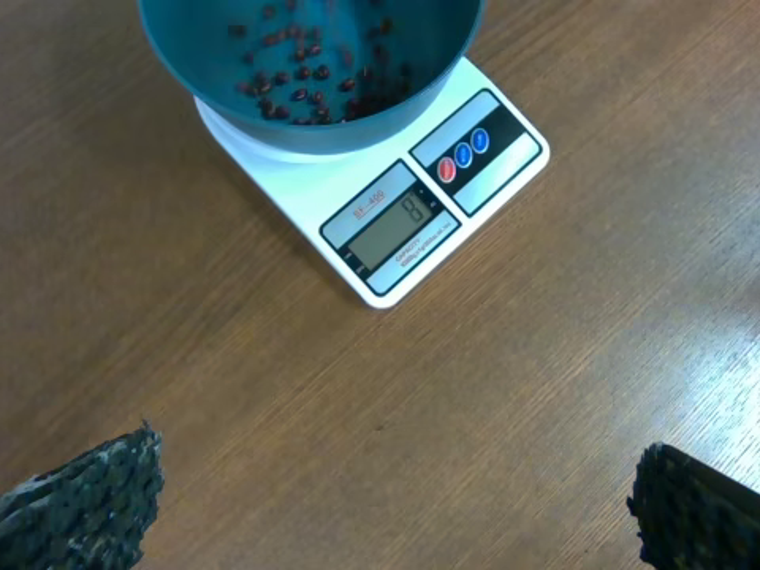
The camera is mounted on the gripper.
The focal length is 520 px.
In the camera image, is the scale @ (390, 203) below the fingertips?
no
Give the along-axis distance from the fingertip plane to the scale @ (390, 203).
about 9.0 inches
